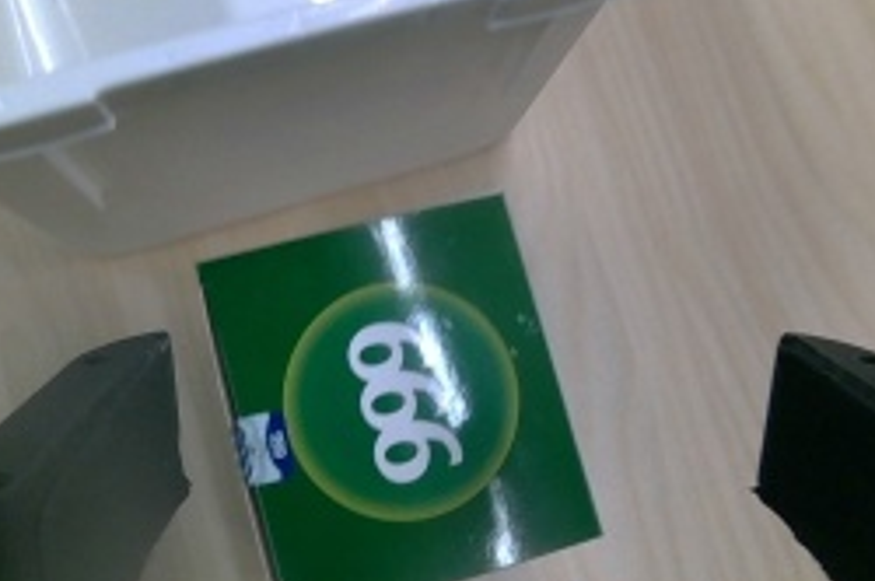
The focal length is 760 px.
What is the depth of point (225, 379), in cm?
17.0
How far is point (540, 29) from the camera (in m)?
0.159
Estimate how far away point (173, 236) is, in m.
0.236
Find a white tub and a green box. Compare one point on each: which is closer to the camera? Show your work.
White tub: at (166, 68), depth ~ 12.5 cm
Green box: at (397, 411), depth ~ 17.1 cm
Depths: 12.5 < 17.1
Closer: white tub
